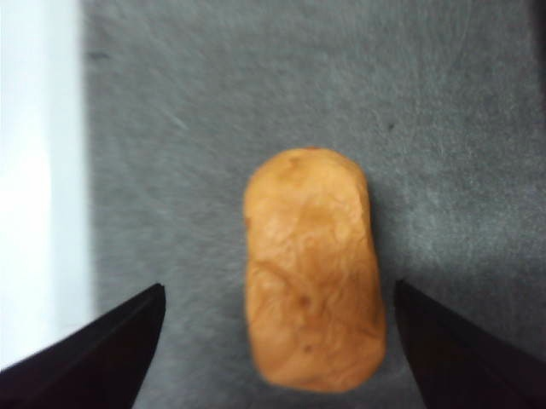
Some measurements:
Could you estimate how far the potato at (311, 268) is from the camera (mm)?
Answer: 125 mm
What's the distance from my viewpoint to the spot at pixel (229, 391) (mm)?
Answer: 167 mm
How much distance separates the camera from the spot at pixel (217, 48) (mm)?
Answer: 181 mm
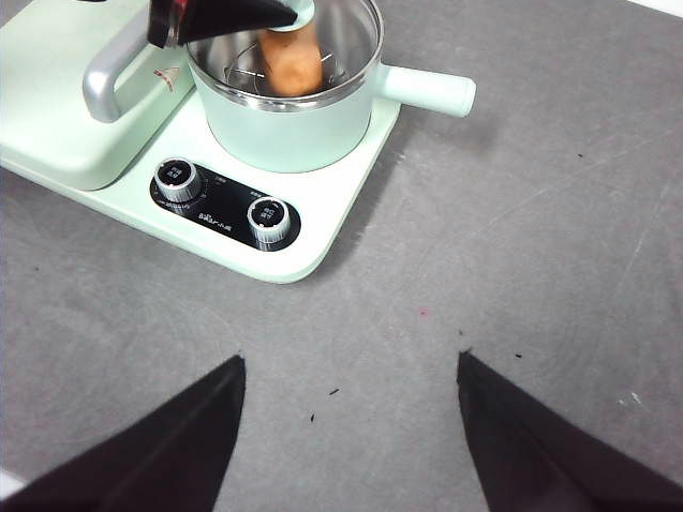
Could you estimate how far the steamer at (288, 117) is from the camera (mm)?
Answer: 364 mm
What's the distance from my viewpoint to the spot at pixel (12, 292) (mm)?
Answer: 426 mm
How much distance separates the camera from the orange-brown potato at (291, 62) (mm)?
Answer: 385 mm
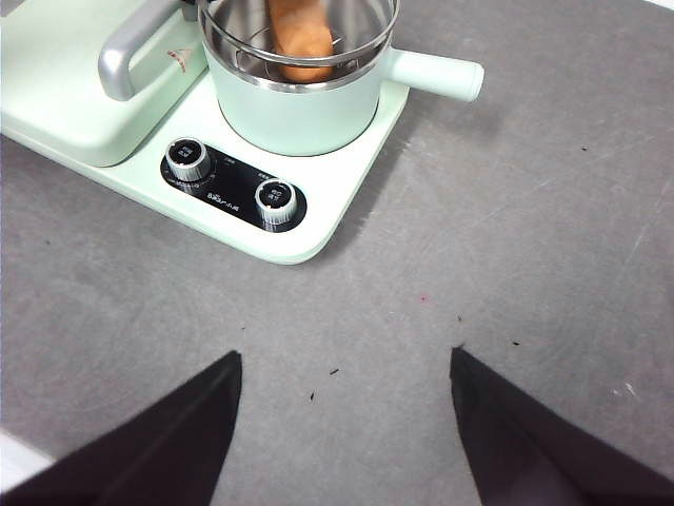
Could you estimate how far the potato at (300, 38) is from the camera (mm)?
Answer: 379 mm
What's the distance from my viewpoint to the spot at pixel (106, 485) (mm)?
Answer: 68 mm
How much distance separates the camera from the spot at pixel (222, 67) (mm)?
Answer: 366 mm
